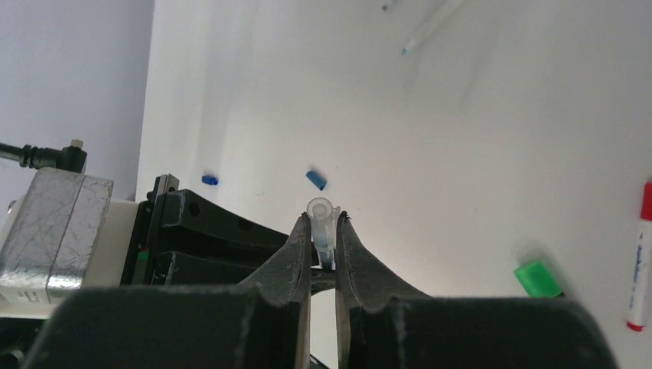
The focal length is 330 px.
Depth to the spot at (434, 241), please. 37.0 cm
depth of the spot at (628, 76) 26.8 cm
Under 80 cm from the camera, the spot at (277, 147)? yes
depth of the spot at (196, 124) 60.7 cm
Checking: how far is the spot at (579, 194) from the spot at (434, 241)? 14.1 cm
camera to the spot at (534, 280) distance pls 30.3 cm
Distance from camera to the spot at (460, 113): does it exceed 27 cm? yes
What's the as-the-crow-flies distance from the spot at (460, 113) to the spot at (277, 147)? 26.1 cm
